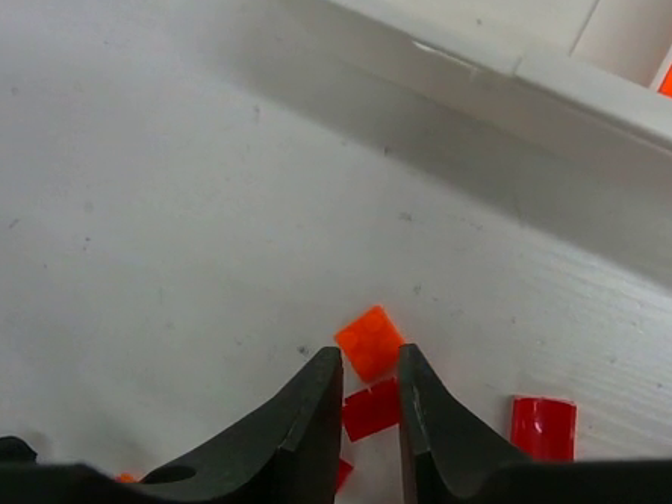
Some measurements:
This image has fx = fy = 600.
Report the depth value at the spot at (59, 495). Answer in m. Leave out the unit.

0.033

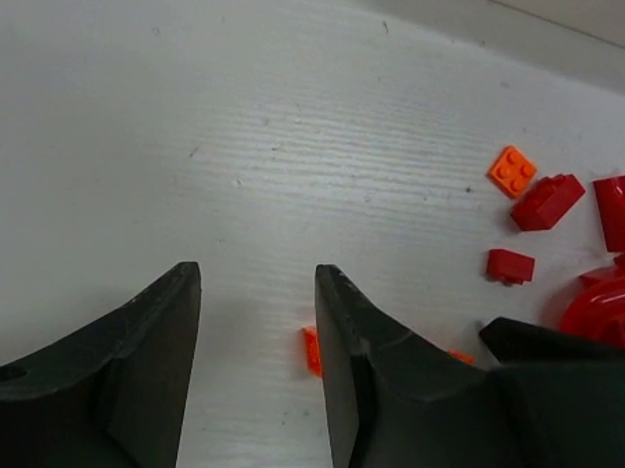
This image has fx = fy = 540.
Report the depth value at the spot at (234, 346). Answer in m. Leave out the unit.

0.192

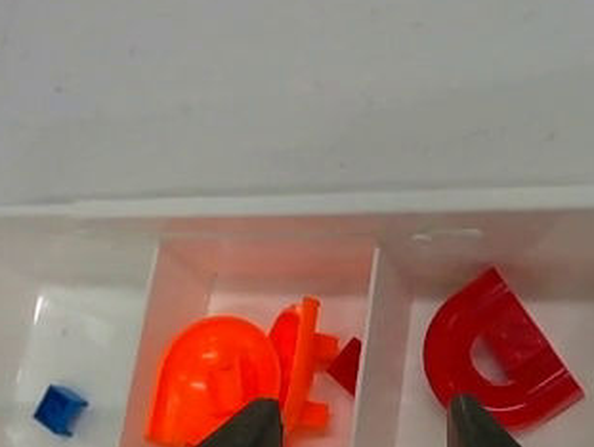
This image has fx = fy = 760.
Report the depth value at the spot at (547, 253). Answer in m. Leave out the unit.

0.225

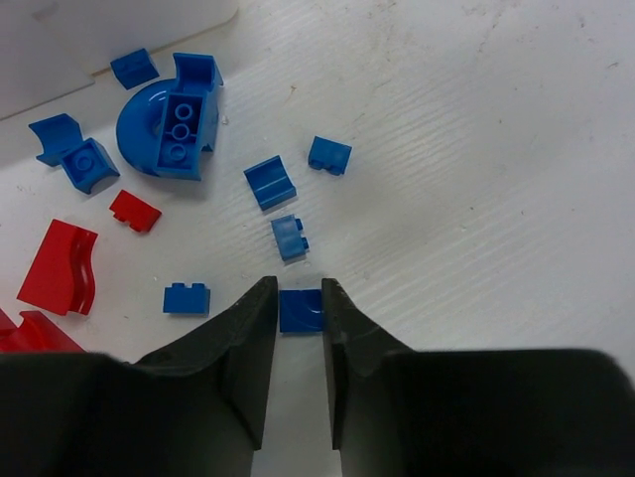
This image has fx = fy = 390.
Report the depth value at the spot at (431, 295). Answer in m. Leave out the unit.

0.155

